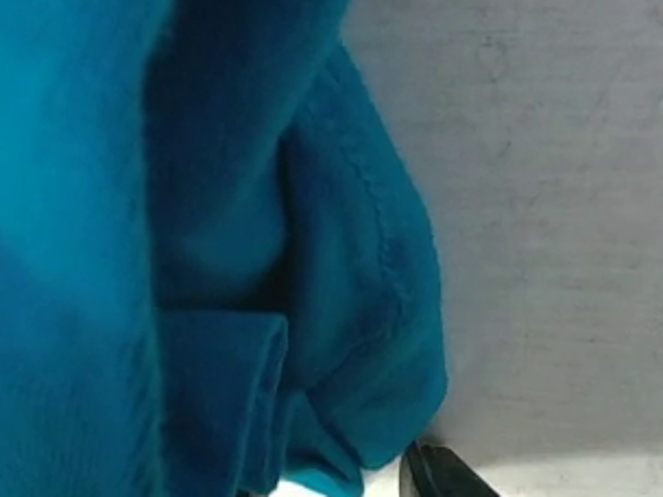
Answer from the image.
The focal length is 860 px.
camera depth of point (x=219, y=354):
8.3 centimeters
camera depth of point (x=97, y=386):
7.2 centimeters
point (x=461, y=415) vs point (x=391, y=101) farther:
point (x=461, y=415)
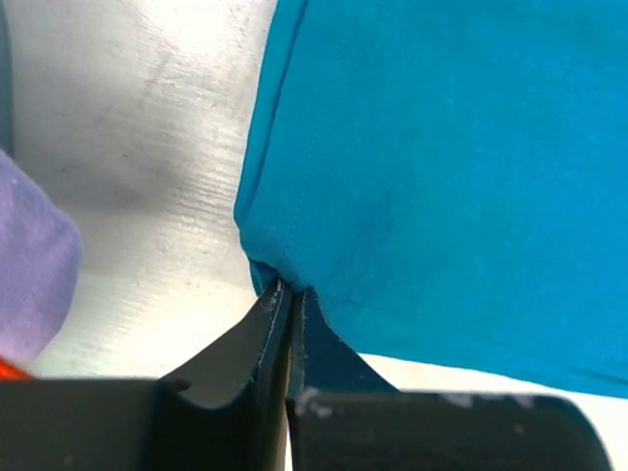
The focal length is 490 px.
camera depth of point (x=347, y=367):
8.4 centimeters
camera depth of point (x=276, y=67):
15.6 centimeters
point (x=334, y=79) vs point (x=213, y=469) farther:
point (x=334, y=79)
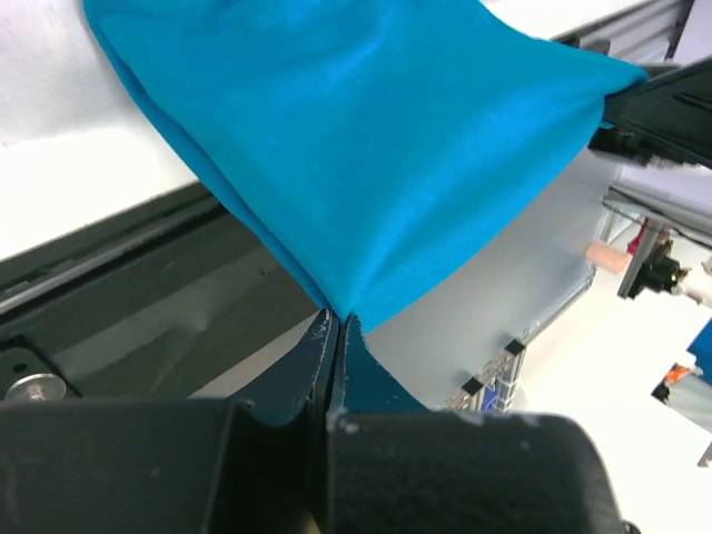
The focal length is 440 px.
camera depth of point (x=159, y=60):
19.3 centimeters
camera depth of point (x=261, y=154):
17.7 centimeters
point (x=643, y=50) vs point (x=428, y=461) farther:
point (x=643, y=50)
